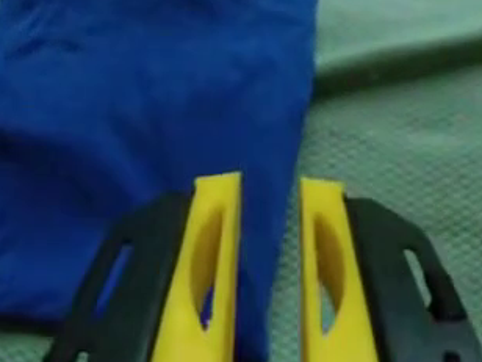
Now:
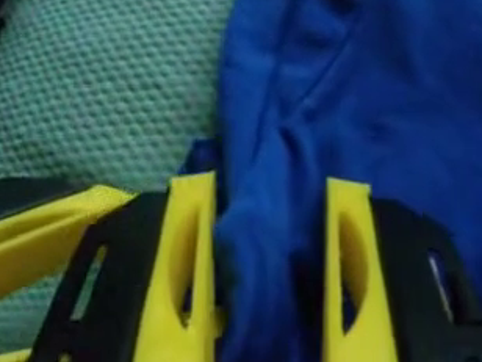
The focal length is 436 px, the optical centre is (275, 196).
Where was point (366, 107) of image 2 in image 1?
[65, 35]
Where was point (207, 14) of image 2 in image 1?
out of view
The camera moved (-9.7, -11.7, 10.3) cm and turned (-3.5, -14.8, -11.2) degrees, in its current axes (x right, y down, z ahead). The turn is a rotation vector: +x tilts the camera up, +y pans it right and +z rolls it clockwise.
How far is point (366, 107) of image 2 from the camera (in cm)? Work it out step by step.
Match in image 1: (65, 35)
Lens distortion: too large to triangulate
Depth ≈ 21.2 cm
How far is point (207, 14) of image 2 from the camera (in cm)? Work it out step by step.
Match in image 1: out of view, so can't triangulate
Depth ≈ 26.3 cm
